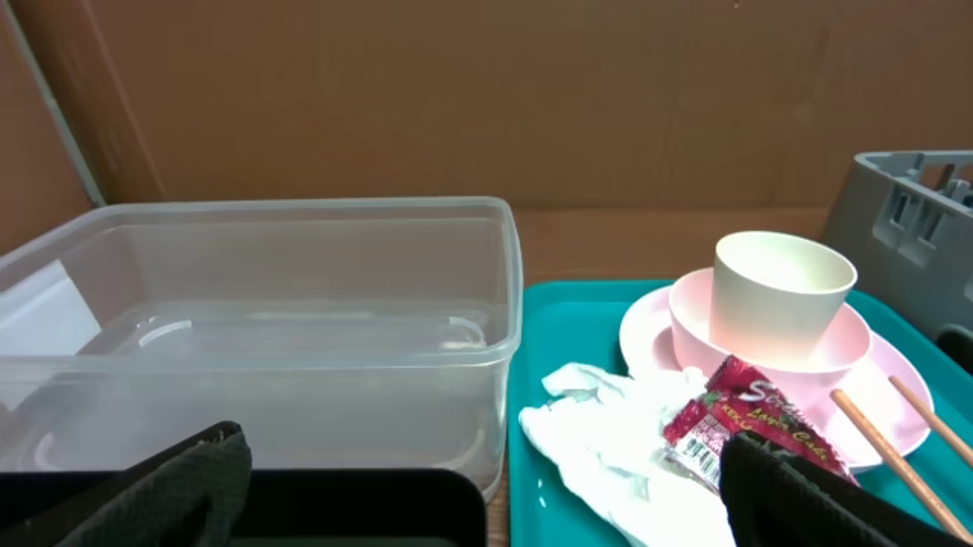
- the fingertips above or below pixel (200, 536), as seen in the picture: above
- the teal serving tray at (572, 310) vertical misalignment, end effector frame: down by 13.8 cm
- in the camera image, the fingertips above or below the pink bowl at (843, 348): below
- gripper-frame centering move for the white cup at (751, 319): right by 15.5 cm and down by 7.8 cm
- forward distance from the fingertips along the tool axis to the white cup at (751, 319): 17.7 cm
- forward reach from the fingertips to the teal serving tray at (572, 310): 29.1 cm
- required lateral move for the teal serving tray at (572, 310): right
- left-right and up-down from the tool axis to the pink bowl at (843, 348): right by 21.5 cm and down by 9.8 cm
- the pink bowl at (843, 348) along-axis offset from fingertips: 17.6 cm
